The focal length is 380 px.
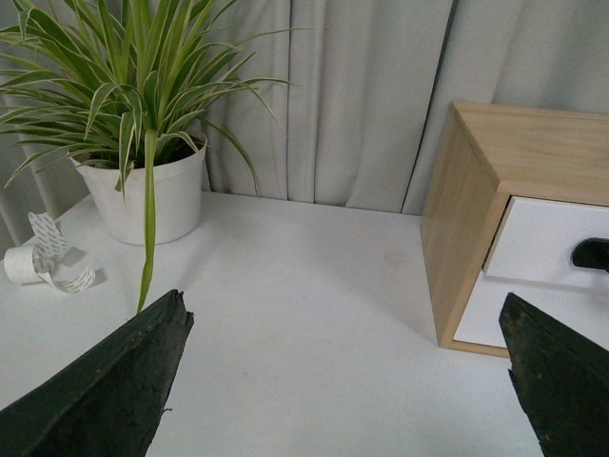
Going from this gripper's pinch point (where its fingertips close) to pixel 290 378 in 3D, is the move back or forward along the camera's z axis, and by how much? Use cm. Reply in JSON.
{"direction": "forward", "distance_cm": 29.5}

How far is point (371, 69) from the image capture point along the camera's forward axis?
548mm

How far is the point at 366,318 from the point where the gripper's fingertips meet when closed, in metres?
0.387

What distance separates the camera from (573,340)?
78mm

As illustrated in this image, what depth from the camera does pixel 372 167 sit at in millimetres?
634

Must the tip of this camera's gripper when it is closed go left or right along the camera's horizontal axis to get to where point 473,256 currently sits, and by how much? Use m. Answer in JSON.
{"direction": "right", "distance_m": 0.151}

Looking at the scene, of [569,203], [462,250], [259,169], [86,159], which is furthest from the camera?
[259,169]

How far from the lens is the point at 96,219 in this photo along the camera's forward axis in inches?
24.18

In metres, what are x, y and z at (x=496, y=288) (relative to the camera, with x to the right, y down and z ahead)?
(0.188, 0.054, 0.370)

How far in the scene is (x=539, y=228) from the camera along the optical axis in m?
0.322

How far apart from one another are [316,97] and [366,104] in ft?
0.255

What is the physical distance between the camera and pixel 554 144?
1.317ft

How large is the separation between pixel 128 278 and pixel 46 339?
117mm

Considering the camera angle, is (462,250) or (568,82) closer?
(462,250)

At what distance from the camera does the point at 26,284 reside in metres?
0.481

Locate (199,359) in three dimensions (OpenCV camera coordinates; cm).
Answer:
(-11.3, 13.5, 40.9)

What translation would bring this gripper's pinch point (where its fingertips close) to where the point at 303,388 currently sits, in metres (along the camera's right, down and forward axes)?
(-0.010, 0.136, 0.285)

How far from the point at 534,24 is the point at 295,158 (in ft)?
1.254

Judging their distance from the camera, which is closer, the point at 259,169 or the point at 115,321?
the point at 115,321

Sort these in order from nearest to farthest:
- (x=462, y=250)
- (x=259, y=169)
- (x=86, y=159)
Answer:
(x=462, y=250) → (x=86, y=159) → (x=259, y=169)

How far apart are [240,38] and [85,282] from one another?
39.2 centimetres

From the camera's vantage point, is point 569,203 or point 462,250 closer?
point 569,203

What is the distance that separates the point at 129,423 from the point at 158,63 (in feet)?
1.495

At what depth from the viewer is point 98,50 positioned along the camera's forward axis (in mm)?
460

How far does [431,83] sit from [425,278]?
0.905ft

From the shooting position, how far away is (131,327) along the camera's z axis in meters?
0.080

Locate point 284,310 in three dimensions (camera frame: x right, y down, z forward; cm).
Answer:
(-2.4, 9.6, 47.8)
